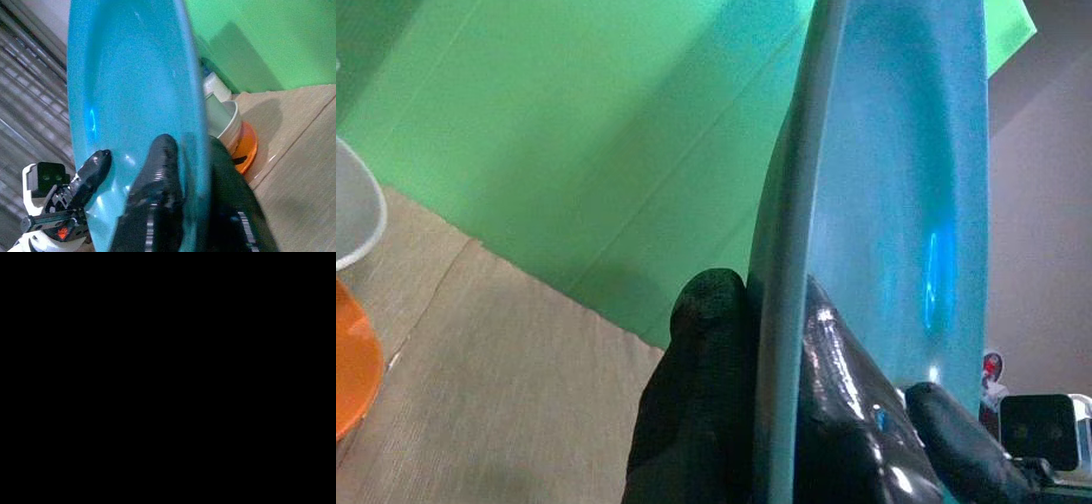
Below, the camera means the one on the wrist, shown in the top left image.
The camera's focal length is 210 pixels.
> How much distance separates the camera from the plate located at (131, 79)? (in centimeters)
Around 14.6 cm.
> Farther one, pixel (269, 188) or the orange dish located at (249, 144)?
The orange dish located at (249, 144) is farther.
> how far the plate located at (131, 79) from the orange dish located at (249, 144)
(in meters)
It comes to 0.289 m.
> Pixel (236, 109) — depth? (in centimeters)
Approximately 38.0 cm.
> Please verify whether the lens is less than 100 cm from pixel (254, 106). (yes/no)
Yes.
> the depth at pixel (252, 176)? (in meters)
The depth is 0.328 m.
